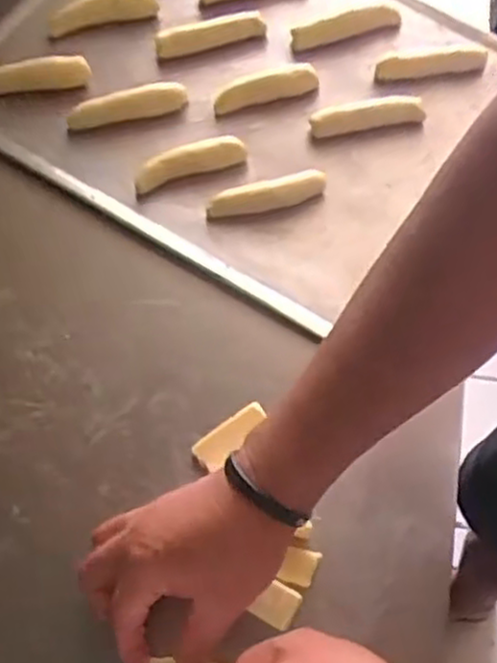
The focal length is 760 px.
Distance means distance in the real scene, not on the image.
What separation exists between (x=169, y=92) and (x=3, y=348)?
0.252 meters

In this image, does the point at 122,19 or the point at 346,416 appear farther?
the point at 122,19

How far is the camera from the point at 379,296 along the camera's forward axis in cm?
39.4

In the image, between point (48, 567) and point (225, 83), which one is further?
point (225, 83)

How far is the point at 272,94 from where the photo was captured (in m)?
0.656

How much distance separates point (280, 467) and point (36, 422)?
20.8 cm

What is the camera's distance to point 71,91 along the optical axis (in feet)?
2.183

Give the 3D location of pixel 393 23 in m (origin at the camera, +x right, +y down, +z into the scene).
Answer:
(0.127, -0.262, 0.688)

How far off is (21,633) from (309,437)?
236 mm

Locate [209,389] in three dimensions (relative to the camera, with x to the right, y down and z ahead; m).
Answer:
(-0.028, 0.044, 0.561)

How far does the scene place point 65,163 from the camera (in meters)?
0.631

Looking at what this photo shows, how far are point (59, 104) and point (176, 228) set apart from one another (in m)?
0.152

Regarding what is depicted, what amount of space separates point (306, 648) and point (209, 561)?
0.084 metres

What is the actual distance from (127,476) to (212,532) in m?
0.124

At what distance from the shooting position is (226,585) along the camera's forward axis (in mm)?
428

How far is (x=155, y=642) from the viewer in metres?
0.459

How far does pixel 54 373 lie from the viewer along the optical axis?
0.561 m

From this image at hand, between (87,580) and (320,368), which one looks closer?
(320,368)

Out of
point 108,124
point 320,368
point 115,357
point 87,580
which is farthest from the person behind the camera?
point 108,124

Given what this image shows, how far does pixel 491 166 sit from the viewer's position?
0.365 metres

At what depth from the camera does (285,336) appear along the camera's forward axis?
0.571 metres

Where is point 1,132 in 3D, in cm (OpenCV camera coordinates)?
(-19.4, -15.4, 64.3)

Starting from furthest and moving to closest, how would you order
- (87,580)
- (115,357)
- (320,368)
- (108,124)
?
(108,124) > (115,357) > (87,580) > (320,368)
